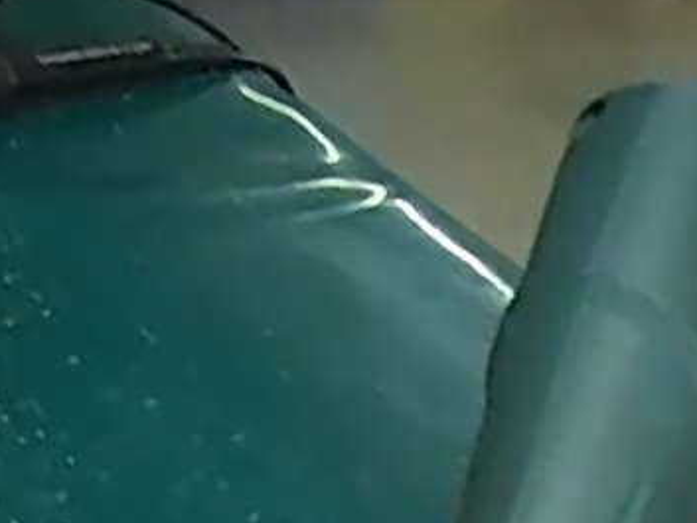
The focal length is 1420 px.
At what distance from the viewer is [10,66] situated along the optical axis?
1.718 ft

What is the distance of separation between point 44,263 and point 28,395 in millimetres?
70

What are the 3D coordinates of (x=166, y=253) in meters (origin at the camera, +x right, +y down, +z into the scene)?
(-0.058, -0.002, 0.456)

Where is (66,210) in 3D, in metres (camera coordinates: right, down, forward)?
(-0.092, -0.016, 0.470)

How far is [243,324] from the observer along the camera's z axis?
0.420m

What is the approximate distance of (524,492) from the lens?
0.608ft

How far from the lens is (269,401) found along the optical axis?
389mm

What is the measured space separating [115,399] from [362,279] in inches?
3.98

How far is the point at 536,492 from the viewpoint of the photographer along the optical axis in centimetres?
18.5

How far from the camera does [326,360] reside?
40.9cm

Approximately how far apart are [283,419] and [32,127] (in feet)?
0.613

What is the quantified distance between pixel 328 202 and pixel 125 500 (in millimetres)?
174

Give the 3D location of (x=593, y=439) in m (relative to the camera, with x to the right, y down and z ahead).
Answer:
(0.032, 0.023, 0.186)

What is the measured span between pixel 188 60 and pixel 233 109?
1.05 inches

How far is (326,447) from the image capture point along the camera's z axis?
0.373m

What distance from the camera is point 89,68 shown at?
539 millimetres

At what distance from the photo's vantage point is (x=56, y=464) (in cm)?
35.4

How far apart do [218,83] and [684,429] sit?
411mm
